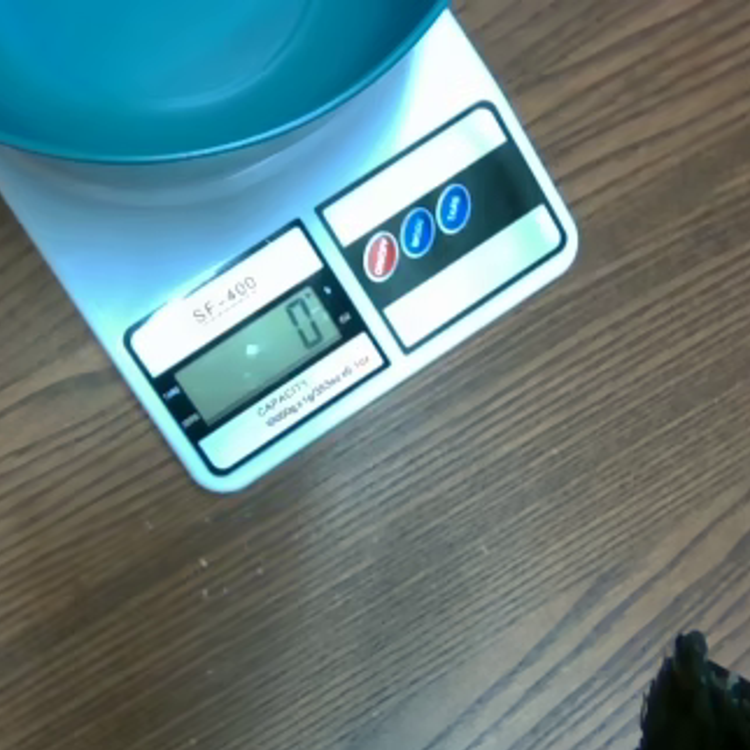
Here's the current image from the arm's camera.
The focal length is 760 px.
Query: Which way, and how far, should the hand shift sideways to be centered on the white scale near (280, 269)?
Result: Left by 6 millimetres
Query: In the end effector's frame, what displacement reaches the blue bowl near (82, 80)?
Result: Left by 65 millimetres, up by 65 millimetres, forward by 178 millimetres
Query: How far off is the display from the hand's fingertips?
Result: 162 millimetres
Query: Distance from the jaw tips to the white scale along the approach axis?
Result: 168 millimetres
